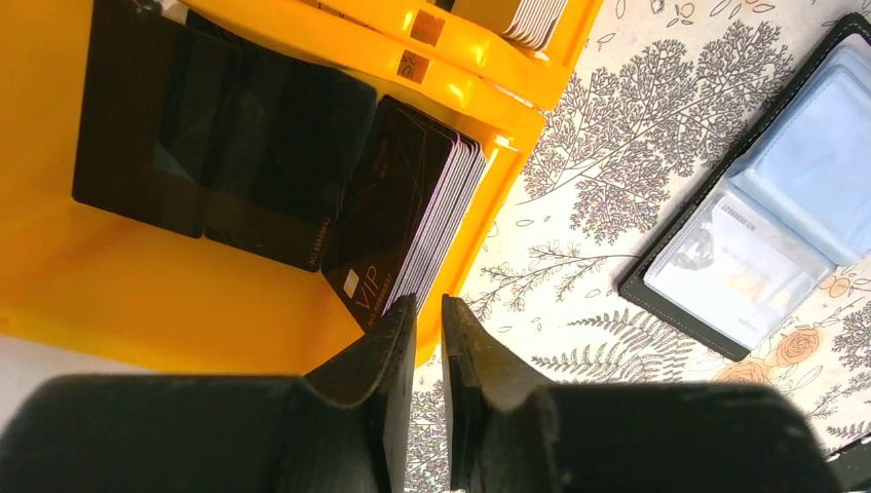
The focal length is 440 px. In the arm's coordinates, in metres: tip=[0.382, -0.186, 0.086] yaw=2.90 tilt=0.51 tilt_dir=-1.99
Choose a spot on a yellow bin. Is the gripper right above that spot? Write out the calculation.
Yellow bin: at (122, 292)
Going straight down, the gripper lands at: (427, 283)
Error right in the image ≈ -0.114 m
Error up in the image ≈ -0.002 m
Image right, in the arm's axes = (cos(yaw), sin(yaw)) = (cos(2.90), sin(2.90)) = (-0.971, 0.239)
Image up, in the arm's axes = (-sin(yaw), cos(yaw)) = (-0.239, -0.971)
Move = error right × image right + error up × image up = -0.114 × (-0.971, 0.239) + (-0.002) × (-0.239, -0.971) = (0.111, -0.025) m
Goal = tip + move = (0.382, -0.186) + (0.111, -0.025) = (0.493, -0.211) m
Length of the move = √(0.111² + (-0.025)²) = 0.114 m
Lined up (within 0.02 m)? 0.114 ≥ 0.02, so no
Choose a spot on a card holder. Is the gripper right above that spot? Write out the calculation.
Card holder: at (733, 346)
Going straight down, the gripper lands at: (427, 283)
Error right in the image ≈ 0.184 m
Error up in the image ≈ -0.075 m
Image right, in the arm's axes = (cos(yaw), sin(yaw)) = (cos(2.90), sin(2.90)) = (-0.971, 0.239)
Image up, in the arm's axes = (-sin(yaw), cos(yaw)) = (-0.239, -0.971)
Move = error right × image right + error up × image up = 0.184 × (-0.971, 0.239) + (-0.075) × (-0.239, -0.971) = (-0.161, 0.117) m
Goal = tip + move = (0.382, -0.186) + (-0.161, 0.117) = (0.221, -0.069) m
Length of the move = √((-0.161)² + 0.117²) = 0.199 m
Lined up (within 0.02 m)? 0.199 ≥ 0.02, so no
